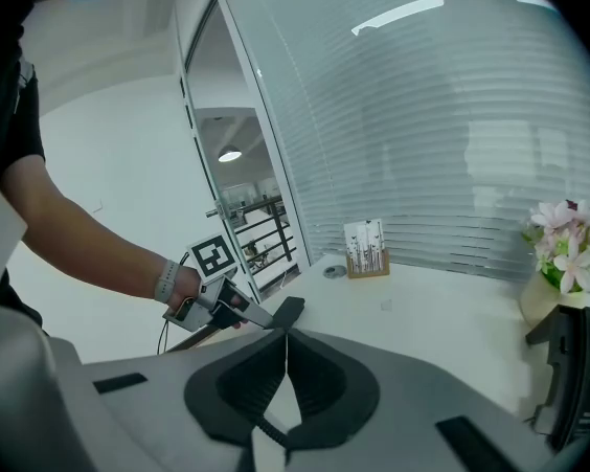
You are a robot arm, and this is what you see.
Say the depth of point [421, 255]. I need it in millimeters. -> 350
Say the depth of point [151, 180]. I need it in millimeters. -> 920
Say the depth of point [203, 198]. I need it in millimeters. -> 1192
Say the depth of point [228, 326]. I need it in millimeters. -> 241
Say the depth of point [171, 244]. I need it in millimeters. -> 1025
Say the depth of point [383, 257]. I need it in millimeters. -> 357
